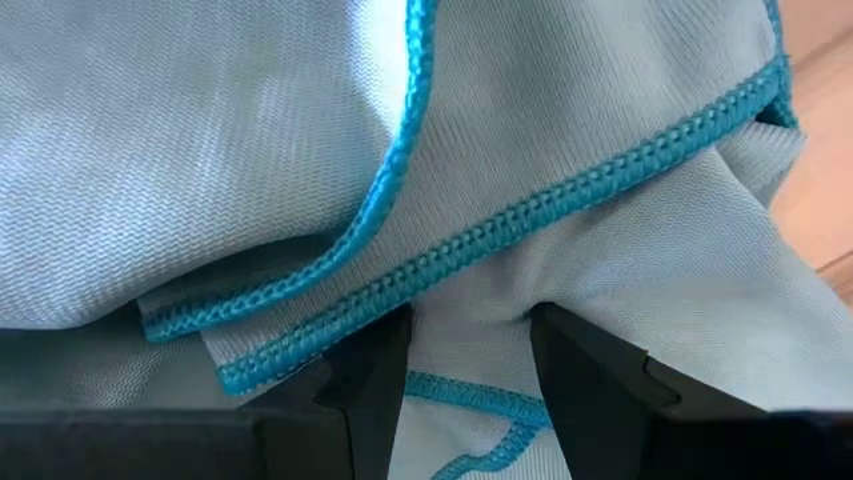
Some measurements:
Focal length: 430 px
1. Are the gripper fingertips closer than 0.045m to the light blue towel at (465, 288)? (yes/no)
yes
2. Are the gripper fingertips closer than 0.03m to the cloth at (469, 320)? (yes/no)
yes
